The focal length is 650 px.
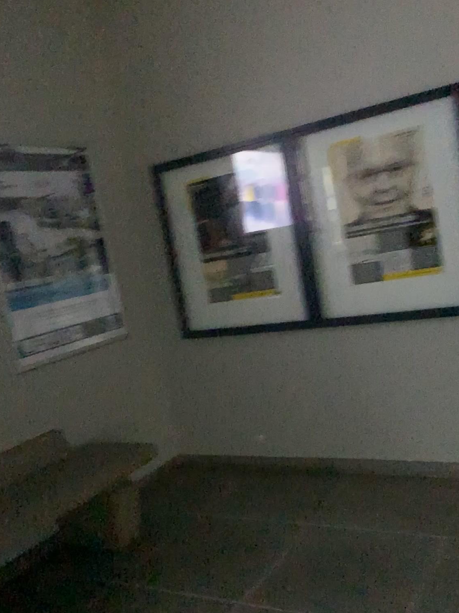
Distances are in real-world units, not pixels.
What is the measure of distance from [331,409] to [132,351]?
4.29 feet

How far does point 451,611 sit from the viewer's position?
7.63 ft

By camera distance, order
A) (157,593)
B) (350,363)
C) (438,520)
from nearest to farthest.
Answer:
(157,593), (438,520), (350,363)

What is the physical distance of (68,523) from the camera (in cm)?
353

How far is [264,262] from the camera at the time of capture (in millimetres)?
3890

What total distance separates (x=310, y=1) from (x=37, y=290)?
6.98ft

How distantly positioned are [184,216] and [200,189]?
206mm

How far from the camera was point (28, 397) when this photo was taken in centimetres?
350

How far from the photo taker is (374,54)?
3.32 m

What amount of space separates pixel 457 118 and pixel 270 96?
41.2 inches

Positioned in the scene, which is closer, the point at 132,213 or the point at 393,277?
the point at 393,277

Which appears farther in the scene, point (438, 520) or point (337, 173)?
point (337, 173)

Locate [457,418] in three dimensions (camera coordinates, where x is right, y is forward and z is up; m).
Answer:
(1.21, 3.44, -0.60)

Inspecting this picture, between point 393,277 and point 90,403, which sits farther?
point 90,403

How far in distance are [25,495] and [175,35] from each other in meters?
2.72

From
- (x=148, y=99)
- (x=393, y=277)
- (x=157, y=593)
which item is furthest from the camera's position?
(x=148, y=99)

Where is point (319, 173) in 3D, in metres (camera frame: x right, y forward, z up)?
(0.50, 3.59, 0.73)

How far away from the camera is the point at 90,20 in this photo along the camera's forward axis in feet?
13.3

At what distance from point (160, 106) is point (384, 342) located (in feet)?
6.52

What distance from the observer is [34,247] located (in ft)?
11.9

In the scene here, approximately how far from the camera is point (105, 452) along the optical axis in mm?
3500

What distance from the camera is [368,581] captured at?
8.57 feet

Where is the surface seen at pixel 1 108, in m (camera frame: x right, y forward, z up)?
(-1.23, 3.56, 1.06)
